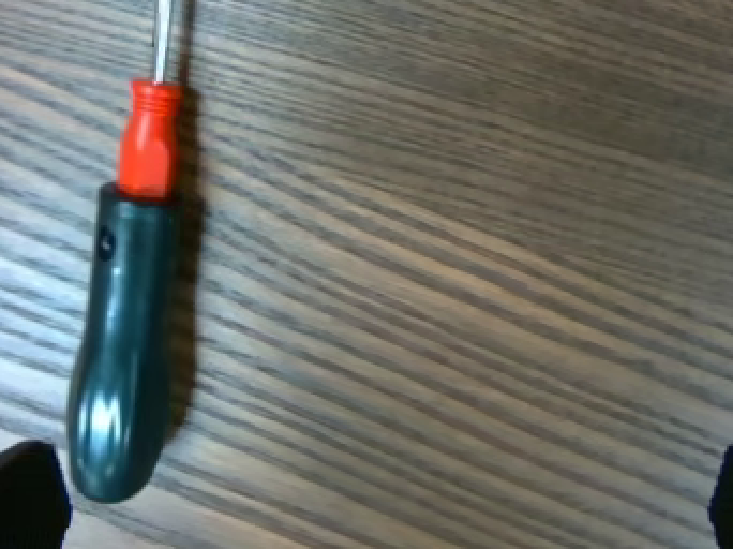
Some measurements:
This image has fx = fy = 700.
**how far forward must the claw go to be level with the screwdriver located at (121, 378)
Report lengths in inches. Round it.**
2 in

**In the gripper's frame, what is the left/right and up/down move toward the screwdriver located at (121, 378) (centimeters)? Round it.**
left 6 cm, then down 2 cm

